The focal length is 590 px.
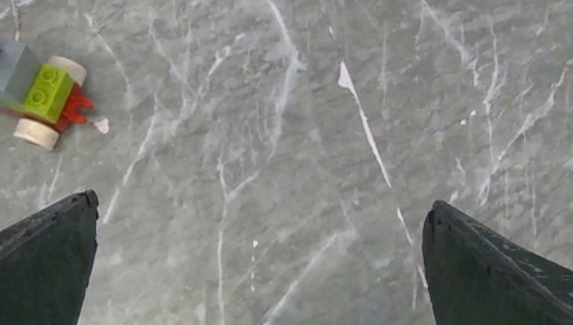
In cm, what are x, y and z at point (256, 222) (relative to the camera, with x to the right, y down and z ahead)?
(-2.0, 4.1, 39.8)

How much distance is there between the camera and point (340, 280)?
0.391 m

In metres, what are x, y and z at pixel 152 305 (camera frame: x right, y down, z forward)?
(-0.087, 0.092, 0.381)

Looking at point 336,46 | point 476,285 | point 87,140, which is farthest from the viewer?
point 336,46

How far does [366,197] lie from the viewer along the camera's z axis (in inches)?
16.00

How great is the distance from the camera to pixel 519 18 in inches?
17.70

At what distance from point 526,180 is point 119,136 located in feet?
0.947

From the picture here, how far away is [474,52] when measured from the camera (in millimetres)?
440

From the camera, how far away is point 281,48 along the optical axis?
1.422 ft

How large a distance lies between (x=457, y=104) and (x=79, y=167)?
10.75 inches

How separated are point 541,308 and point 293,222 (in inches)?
12.55

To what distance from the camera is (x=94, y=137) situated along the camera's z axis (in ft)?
1.341

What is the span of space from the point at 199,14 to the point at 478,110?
0.719 ft

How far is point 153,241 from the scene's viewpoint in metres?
0.392

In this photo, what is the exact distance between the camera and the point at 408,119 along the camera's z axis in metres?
0.423

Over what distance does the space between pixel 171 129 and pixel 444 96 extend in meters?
0.200

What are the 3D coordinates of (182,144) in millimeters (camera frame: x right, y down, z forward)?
(-73, -13, 411)

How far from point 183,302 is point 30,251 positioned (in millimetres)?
285

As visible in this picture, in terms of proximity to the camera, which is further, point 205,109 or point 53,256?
point 205,109

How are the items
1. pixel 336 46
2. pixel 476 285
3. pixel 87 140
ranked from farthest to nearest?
pixel 336 46
pixel 87 140
pixel 476 285

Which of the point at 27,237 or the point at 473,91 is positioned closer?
the point at 27,237

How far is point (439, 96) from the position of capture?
42.9cm
